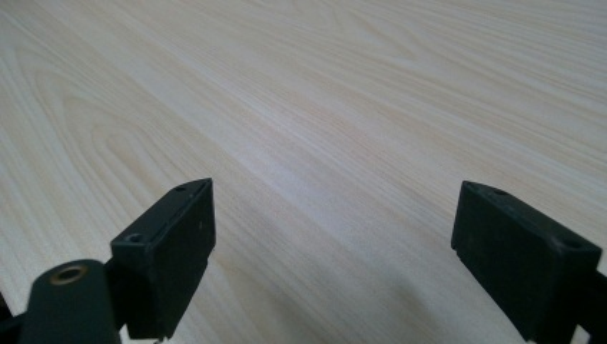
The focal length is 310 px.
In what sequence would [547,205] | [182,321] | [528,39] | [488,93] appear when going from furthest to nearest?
[528,39] → [488,93] → [547,205] → [182,321]

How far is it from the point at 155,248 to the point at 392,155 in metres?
0.122

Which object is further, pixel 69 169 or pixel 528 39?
pixel 528 39

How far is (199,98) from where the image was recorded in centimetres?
18.8

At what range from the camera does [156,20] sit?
0.241 meters

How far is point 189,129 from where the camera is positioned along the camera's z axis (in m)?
0.173

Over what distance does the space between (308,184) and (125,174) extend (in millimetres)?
94

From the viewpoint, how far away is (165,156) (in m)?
0.163

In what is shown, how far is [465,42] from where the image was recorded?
0.208 meters

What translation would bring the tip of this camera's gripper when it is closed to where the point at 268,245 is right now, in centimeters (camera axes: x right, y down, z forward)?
(-2.3, 2.3, 2.1)

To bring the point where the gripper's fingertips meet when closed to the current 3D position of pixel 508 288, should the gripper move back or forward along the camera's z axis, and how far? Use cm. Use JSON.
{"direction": "back", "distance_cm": 3.8}

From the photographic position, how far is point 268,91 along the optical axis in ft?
0.618

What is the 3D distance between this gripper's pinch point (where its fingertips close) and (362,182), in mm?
42

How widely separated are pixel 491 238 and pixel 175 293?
81 mm

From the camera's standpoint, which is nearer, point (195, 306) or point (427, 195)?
point (195, 306)

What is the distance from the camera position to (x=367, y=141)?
163 mm

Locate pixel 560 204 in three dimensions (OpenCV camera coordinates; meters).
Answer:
(0.115, 0.014, 0.138)

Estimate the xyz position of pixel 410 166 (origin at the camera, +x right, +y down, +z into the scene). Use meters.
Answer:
(0.053, -0.003, 0.153)

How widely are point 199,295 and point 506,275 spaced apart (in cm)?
10.5

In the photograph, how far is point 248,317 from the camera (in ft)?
0.385

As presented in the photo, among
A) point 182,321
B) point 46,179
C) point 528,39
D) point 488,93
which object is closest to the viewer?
point 182,321

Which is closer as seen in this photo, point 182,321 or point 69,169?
point 182,321

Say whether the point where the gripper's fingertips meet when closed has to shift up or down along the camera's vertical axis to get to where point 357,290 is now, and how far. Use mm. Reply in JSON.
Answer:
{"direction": "down", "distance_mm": 38}

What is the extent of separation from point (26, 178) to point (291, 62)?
0.161 m

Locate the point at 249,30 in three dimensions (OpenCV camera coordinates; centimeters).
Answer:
(-3.8, -10.4, 22.6)

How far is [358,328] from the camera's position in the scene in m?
0.113
